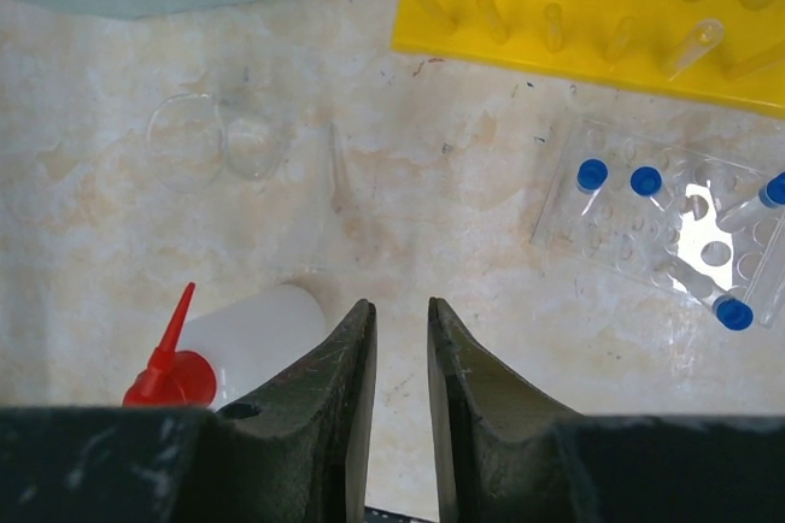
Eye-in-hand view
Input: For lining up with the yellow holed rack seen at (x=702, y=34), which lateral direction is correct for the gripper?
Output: right
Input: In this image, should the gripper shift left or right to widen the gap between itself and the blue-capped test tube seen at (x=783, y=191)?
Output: left
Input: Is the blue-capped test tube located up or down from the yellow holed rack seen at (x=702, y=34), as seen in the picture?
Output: down
